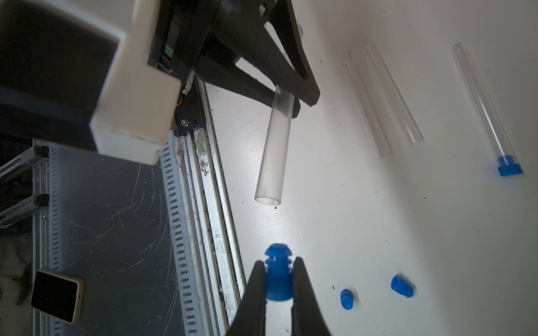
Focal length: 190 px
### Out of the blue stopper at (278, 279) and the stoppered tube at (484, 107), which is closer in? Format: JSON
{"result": "blue stopper"}

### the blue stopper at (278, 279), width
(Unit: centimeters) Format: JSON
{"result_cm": 1.2}

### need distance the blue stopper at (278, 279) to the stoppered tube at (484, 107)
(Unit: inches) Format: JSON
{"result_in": 12.2}

